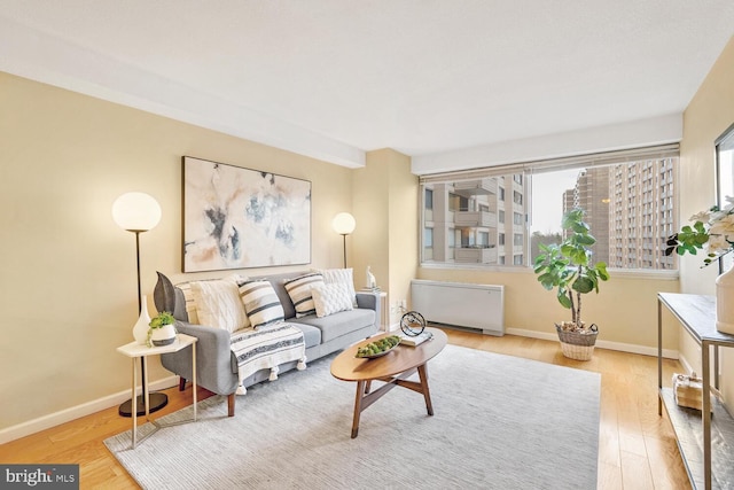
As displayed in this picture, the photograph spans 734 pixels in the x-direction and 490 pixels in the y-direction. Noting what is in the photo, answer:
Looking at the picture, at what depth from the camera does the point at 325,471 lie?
1852mm

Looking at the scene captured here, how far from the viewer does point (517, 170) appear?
443 cm

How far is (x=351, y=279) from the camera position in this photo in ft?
13.5

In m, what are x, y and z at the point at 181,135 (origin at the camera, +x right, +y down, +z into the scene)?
(-1.65, -0.97, 3.05)

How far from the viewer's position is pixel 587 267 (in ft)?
12.1

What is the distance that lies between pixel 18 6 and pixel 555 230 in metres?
4.98

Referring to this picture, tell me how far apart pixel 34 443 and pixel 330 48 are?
313cm

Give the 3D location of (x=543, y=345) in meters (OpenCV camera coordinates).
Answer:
(2.07, 1.19, 4.03)

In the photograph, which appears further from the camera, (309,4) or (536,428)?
(536,428)

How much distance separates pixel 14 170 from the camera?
2188 millimetres

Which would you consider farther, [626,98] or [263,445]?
[626,98]

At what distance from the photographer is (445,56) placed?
7.71 feet

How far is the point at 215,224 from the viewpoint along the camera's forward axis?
3.26 m

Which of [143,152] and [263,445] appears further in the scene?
[143,152]

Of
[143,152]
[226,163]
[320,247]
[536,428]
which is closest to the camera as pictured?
[536,428]

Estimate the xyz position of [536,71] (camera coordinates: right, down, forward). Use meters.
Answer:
(1.26, -1.29, 2.55)

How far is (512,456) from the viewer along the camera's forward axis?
196cm

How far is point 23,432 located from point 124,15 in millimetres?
2645

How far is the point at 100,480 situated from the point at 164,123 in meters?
2.56

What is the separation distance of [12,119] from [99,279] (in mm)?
1146

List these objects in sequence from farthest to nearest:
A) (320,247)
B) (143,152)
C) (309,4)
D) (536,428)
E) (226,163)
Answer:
(320,247), (226,163), (143,152), (536,428), (309,4)

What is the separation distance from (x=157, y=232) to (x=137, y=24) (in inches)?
60.1

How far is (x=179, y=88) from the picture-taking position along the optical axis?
2768 mm
